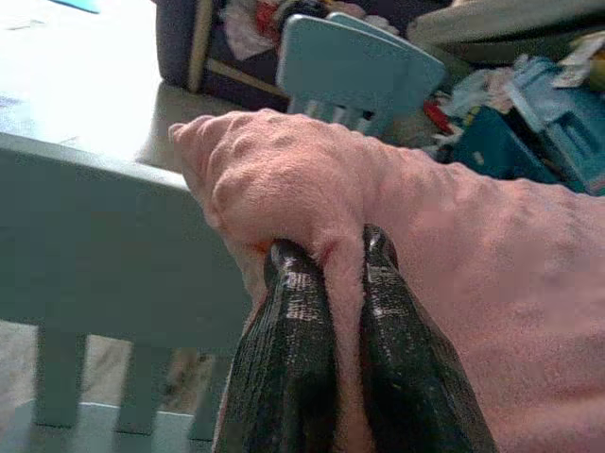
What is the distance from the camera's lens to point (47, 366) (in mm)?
430

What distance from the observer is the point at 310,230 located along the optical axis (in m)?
0.08

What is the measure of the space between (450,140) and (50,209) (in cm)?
102.4

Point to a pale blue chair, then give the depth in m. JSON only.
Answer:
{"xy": [86, 244], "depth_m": 0.349}

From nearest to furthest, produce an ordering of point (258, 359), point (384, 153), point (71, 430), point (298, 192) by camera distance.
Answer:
1. point (258, 359)
2. point (298, 192)
3. point (384, 153)
4. point (71, 430)

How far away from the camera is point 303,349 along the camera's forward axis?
6.0cm

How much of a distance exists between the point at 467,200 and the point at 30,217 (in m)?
0.35

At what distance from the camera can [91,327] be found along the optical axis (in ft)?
1.33

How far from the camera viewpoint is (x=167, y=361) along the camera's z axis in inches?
17.67

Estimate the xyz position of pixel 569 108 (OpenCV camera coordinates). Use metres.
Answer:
(0.528, -0.239, 0.785)

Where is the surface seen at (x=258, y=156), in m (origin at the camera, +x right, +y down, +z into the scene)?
(-0.014, -0.020, 0.111)

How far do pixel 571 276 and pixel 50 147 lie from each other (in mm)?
358

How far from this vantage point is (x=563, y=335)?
10.9cm

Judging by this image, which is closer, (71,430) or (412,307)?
(412,307)

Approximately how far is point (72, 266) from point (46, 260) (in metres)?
0.02

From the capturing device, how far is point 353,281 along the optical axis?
7.1cm

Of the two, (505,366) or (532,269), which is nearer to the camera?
(505,366)

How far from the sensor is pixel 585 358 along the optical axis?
10.3 centimetres
